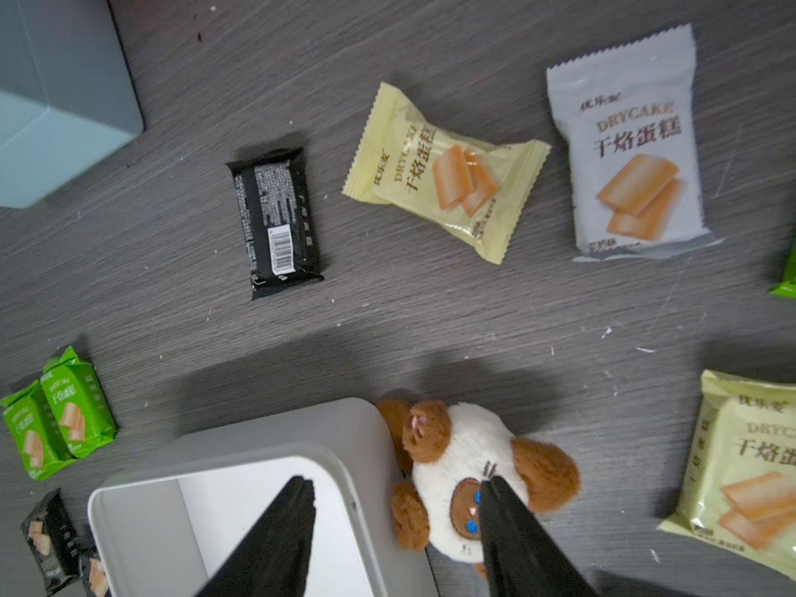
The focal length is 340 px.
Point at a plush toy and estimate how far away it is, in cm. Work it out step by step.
Location: (457, 446)
Edge pixels: (441, 552), (490, 411)
Span in pixels = √((490 − 441)² + (552 − 411)²) = 149 px
Real span ≈ 7.1 cm
Depth = focal length × real span ÷ span in pixels = 340 × 7.1 ÷ 149 = 16.2 cm
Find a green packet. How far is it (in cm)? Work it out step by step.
Location: (69, 380)
Edge pixels: (59, 357), (96, 448)
Span in pixels = √((96 − 59)² + (448 − 357)²) = 98 px
Real span ≈ 7.8 cm
Depth = focal length × real span ÷ span in pixels = 340 × 7.8 ÷ 98 = 27.1 cm
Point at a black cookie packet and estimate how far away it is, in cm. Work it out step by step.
Location: (268, 177)
Edge pixels: (242, 228), (310, 216)
Span in pixels = √((310 − 242)² + (228 − 216)²) = 69 px
Real span ≈ 4.3 cm
Depth = focal length × real span ÷ span in pixels = 340 × 4.3 ÷ 69 = 21.2 cm
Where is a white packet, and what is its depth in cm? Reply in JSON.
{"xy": [620, 92], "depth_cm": 14.1}
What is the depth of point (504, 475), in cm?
14.8
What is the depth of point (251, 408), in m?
0.238
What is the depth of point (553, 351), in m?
0.171
